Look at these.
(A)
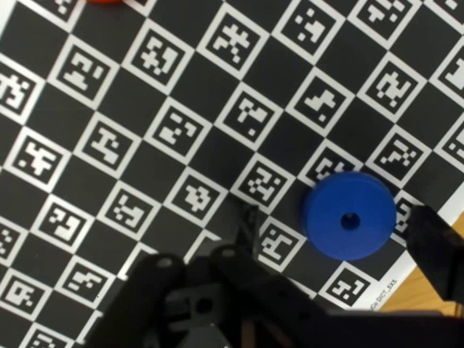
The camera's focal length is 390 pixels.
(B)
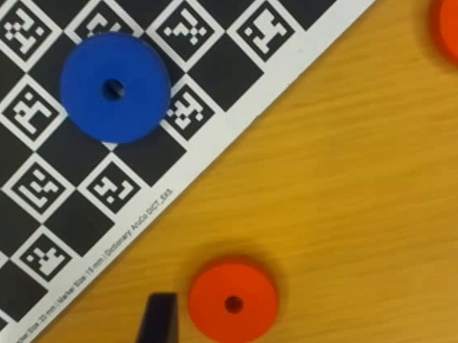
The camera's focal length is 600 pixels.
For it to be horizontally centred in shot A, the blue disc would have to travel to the left.
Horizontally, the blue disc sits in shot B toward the left.
